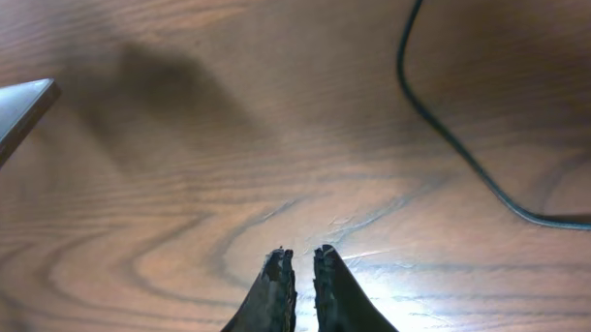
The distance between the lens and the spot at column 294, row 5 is 27 centimeters.
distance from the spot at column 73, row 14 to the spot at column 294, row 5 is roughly 27 centimeters
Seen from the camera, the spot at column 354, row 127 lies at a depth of 24 centimeters.
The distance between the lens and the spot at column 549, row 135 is 20 centimeters.
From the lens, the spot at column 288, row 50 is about 27 centimeters away.
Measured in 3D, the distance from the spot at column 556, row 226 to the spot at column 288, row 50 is 23 centimeters.
